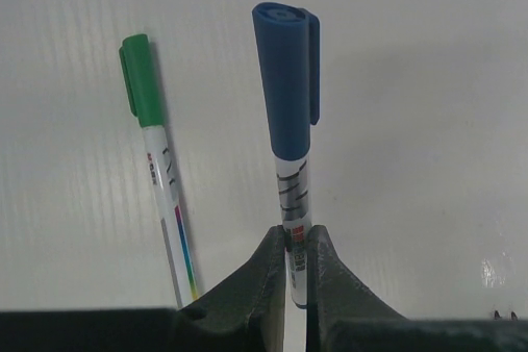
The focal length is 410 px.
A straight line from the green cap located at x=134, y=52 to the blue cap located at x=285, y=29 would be 5 in long.
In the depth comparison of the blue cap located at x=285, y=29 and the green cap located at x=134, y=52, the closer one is the blue cap.
